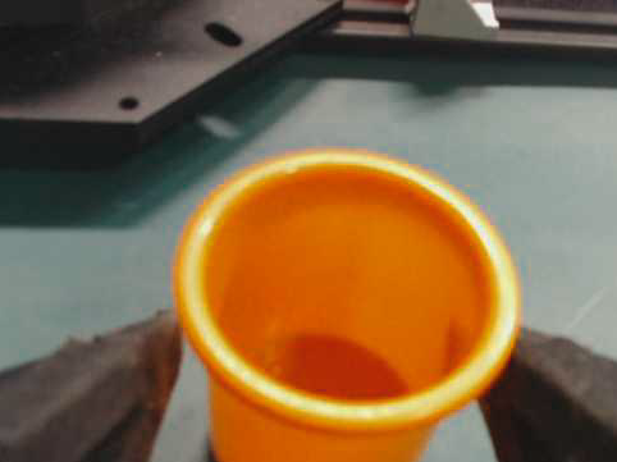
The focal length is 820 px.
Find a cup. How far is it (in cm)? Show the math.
Pixel: (344, 332)
Opposite edges: (215, 450), (440, 181)
Apparent size = √((440 − 215)² + (450 − 181)²) = 351 px
Real size ≈ 7.0 cm
Distance from the camera = focal length × real size ÷ apparent size = 820 × 7.0 ÷ 351 = 16.4 cm
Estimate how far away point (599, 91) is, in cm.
26.7
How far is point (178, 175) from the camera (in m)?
0.230
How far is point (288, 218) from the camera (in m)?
0.158
